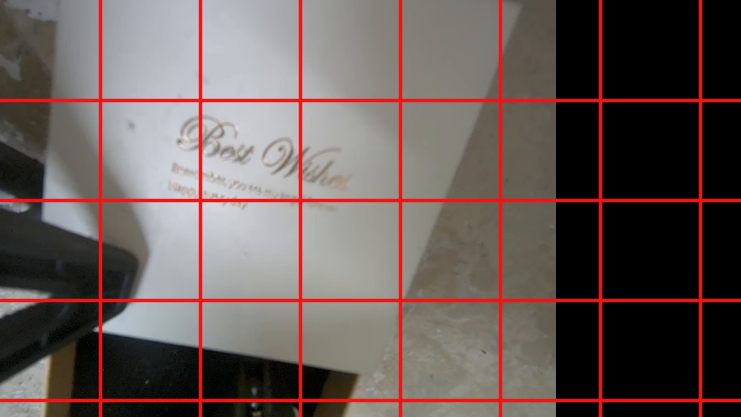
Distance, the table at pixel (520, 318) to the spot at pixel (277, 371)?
Approximately 12.2 centimetres.
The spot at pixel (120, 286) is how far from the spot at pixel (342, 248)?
Approximately 5.3 centimetres.
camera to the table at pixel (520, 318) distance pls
Approximately 13.8 centimetres.
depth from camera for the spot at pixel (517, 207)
Approximately 12.5 centimetres.
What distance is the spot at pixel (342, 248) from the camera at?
Approximately 7.2 centimetres.
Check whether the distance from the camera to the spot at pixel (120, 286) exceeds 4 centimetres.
Yes.
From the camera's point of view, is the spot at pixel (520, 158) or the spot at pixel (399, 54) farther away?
The spot at pixel (520, 158).
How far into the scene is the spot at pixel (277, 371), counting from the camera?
Approximately 8.5 centimetres.
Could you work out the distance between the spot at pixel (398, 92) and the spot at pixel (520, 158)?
Approximately 8.4 centimetres.
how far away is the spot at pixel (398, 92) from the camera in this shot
Approximately 6.8 centimetres.
